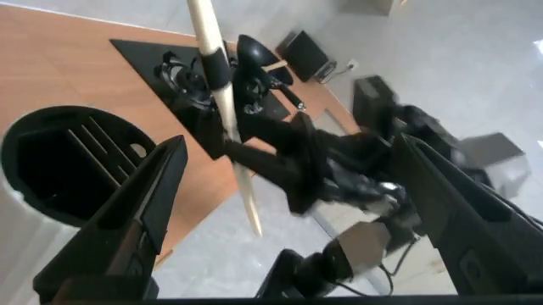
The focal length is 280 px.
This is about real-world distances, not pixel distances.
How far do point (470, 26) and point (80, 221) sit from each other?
2.187 metres

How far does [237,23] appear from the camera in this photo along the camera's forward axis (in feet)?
3.980

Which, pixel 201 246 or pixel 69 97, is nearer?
pixel 69 97

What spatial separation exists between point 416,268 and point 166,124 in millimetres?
2103

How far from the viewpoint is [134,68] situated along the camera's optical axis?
724 millimetres

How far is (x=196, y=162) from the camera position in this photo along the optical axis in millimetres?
659

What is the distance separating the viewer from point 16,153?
0.202m

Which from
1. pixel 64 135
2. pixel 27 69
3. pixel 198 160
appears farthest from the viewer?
pixel 198 160

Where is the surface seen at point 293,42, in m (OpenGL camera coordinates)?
(0.148, 0.718, -1.757)

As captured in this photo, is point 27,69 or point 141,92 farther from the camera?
point 141,92

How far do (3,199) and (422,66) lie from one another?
2119 millimetres

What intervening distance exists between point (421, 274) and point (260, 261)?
1.235 metres

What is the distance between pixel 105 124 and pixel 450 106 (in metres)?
2.086

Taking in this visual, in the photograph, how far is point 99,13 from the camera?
29.26 inches

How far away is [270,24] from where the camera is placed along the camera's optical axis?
58.34 inches

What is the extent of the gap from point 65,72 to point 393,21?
189.3cm

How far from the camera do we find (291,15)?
61.53 inches

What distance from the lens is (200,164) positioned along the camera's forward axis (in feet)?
2.196

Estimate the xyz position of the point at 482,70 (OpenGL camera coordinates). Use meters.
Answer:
(1.338, 0.532, -1.716)

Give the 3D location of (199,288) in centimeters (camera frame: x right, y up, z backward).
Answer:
(-35.8, -67.6, -138.0)

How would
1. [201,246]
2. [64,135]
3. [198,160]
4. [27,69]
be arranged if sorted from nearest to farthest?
[64,135]
[27,69]
[198,160]
[201,246]

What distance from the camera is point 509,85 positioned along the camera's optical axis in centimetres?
168.4

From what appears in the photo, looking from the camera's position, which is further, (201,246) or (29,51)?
(201,246)
